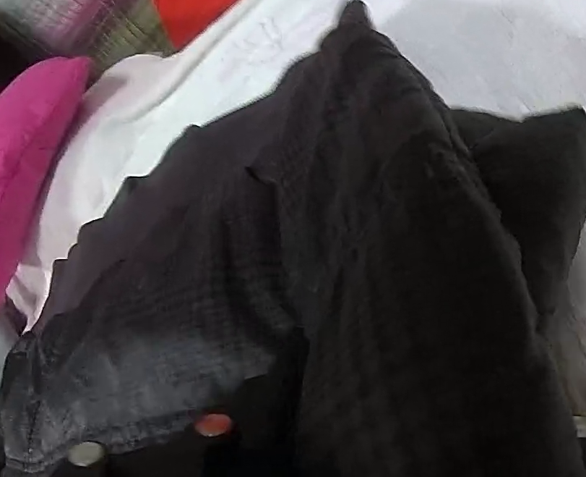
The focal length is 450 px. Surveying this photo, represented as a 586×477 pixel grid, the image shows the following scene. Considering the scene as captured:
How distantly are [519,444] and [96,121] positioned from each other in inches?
23.04

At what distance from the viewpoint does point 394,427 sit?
7.2 centimetres

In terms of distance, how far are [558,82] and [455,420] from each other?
0.465 ft

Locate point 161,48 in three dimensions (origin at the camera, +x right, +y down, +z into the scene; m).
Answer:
(-0.313, -0.414, 0.906)

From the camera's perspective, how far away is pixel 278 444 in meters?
0.085

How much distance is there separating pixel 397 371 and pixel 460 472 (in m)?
0.023

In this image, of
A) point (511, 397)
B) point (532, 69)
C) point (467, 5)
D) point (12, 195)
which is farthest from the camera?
point (12, 195)

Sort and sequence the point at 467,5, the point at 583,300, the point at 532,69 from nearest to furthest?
the point at 583,300 < the point at 532,69 < the point at 467,5

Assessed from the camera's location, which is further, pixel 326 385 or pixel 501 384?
pixel 326 385

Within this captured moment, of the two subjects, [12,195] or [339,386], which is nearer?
[339,386]

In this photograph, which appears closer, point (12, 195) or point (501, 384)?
point (501, 384)

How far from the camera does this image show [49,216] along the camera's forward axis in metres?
0.561

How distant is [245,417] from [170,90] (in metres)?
0.477

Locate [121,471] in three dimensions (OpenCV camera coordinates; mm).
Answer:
(-37, 46, 76)

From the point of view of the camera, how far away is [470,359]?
7.1cm

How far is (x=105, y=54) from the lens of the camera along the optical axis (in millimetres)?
898

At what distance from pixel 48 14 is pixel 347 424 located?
1.049m

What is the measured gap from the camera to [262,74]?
32.9 centimetres

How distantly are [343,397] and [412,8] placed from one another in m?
0.228

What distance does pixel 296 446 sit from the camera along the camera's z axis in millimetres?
86

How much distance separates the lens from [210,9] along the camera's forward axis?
557 mm

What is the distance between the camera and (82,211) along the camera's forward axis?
53.1 centimetres

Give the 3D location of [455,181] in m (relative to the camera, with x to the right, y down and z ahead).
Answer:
(0.036, -0.013, 0.093)
